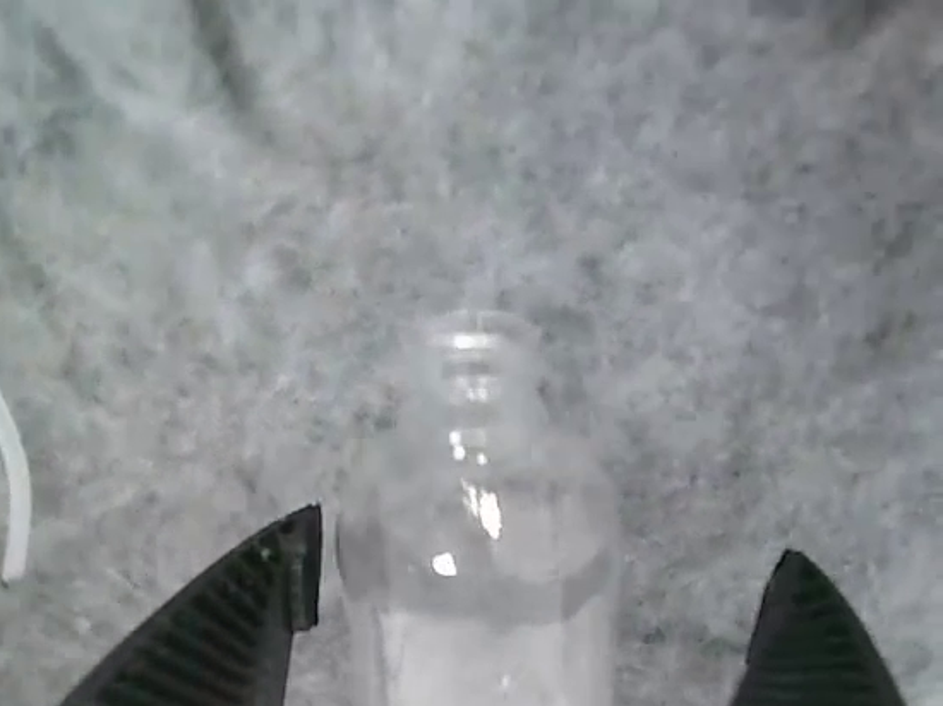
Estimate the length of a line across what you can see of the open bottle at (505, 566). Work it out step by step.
Physical size ~ 5.2 cm
Endpoints: (338, 566), (619, 566)
Size in pixels = 619 - 338 = 281 px
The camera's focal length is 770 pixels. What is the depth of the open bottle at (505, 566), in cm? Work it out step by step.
Distance from the camera = focal length * physical size / size in pixels = 770 * 5.2 / 281 = 14.2 cm
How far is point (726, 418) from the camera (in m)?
0.134
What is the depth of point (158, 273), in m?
0.120
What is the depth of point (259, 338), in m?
0.124
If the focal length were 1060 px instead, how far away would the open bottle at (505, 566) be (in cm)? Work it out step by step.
Distance from the camera = focal length * physical size / size in pixels = 1060 * 5.2 / 281 = 19.6 cm
